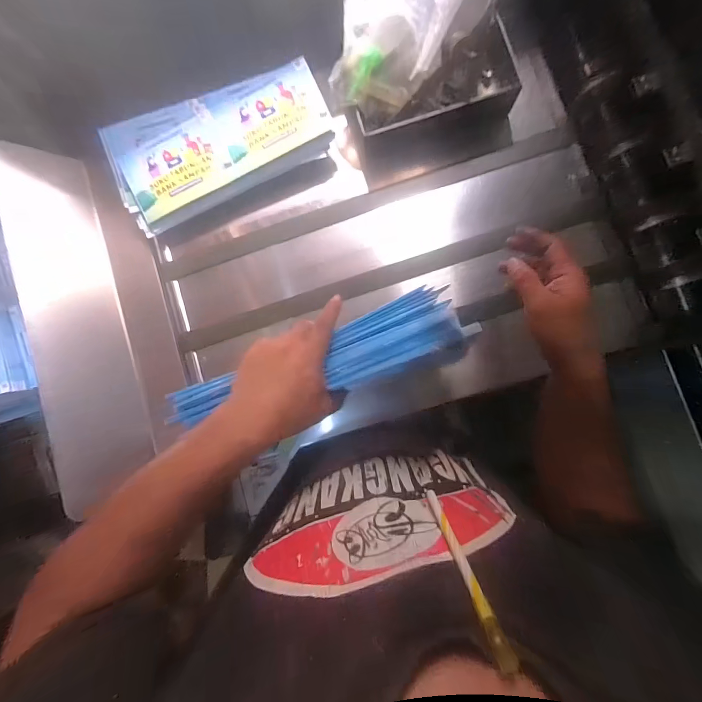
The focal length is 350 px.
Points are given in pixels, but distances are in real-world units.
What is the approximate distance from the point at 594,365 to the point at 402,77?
440 millimetres

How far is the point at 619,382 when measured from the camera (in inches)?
26.58

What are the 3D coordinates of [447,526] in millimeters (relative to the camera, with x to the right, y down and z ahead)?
(71, 128, 254)

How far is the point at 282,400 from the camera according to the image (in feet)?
1.033

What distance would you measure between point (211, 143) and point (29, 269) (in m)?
0.306

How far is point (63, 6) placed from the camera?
51.0cm

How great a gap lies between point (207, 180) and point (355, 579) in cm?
53.4

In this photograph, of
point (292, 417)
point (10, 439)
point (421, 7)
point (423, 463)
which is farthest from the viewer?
point (10, 439)

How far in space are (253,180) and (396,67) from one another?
24.8 cm

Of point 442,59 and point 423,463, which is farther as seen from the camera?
point 442,59

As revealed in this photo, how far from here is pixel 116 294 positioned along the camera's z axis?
0.550 m

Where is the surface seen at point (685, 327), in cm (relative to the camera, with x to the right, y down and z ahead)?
(51.0, -3.6, 53.1)

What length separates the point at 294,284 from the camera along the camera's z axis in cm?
54.5

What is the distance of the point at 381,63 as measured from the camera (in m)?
0.468

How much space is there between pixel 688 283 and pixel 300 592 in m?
0.619

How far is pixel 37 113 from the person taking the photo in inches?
24.57

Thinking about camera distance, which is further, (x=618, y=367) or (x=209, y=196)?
(x=618, y=367)

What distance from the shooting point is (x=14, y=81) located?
57.3cm

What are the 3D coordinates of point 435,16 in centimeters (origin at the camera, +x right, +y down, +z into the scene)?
(10.8, -42.5, 44.1)

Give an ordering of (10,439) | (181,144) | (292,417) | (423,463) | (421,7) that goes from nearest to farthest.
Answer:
(292,417), (423,463), (421,7), (181,144), (10,439)

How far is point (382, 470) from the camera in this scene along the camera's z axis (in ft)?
1.186

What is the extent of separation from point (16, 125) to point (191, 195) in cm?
45.7

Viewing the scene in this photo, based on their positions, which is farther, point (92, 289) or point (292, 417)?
point (92, 289)
